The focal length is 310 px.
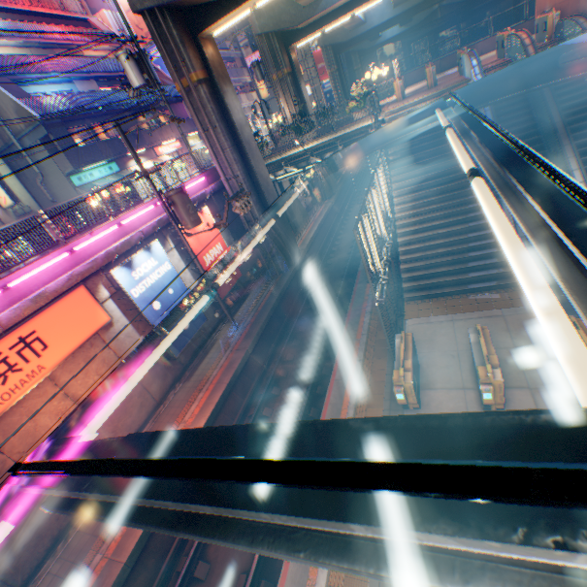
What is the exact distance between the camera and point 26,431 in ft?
29.2

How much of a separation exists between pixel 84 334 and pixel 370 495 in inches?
484

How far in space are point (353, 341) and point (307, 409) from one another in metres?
3.12

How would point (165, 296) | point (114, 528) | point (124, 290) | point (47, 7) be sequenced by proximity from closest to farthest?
point (114, 528), point (124, 290), point (165, 296), point (47, 7)

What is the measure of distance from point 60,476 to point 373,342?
35.3 feet

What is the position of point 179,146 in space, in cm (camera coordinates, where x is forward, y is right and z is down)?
(3190, -1166, -1487)

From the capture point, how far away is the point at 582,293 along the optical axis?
1.29 metres

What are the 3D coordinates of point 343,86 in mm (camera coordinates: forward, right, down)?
(44382, 7112, -29156)

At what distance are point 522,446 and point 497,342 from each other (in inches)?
413

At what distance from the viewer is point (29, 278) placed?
32.3 ft

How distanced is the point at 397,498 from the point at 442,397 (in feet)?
29.9

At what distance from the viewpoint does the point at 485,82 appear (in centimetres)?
563

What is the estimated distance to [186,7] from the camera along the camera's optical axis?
13963 mm

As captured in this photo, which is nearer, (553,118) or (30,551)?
(30,551)

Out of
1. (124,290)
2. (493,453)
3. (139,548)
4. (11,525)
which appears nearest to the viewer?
(493,453)

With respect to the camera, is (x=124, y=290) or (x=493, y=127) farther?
(x=124, y=290)

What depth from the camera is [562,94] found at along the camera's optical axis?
1309 centimetres

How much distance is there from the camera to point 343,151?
271 inches

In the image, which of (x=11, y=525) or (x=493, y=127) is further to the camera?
(x=493, y=127)

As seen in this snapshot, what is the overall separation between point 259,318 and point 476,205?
1100 centimetres

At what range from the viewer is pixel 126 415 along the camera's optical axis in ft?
38.0

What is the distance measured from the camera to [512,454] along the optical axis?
67 centimetres

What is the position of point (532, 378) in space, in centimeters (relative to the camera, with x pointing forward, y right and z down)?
(807, 625, 225)
